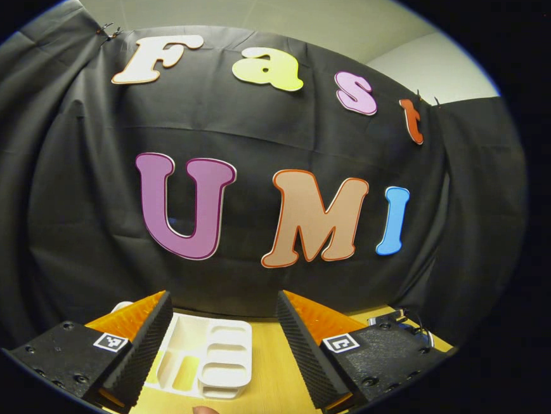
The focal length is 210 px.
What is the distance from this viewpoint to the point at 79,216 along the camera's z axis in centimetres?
39.1

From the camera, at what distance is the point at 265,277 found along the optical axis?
59.5cm

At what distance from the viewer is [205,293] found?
1.907ft

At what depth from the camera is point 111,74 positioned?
37.9 centimetres

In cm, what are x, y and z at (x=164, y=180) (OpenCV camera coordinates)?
(-29.0, -8.2, 47.2)

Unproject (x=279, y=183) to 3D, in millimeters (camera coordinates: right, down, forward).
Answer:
(13, -71, 539)

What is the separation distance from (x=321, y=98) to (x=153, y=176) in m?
0.62

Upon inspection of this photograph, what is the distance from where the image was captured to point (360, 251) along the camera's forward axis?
68.3 cm

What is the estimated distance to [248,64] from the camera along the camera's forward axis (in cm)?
53.8

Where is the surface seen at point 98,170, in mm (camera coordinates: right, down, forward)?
(-500, -122, 410)

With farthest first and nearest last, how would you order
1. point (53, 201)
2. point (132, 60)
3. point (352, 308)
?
point (352, 308) > point (132, 60) > point (53, 201)

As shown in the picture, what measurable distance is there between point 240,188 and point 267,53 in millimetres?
609

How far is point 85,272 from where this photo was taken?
0.41m

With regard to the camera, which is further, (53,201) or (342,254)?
(342,254)

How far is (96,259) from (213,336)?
1.517 feet

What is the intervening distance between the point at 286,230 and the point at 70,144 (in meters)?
0.72

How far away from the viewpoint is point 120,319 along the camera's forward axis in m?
0.07

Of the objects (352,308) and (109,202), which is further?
(352,308)

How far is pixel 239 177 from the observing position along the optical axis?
51.8cm

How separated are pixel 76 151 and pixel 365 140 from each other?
951mm

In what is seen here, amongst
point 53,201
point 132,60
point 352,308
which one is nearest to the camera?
point 53,201

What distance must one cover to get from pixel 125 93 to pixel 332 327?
76.9 centimetres
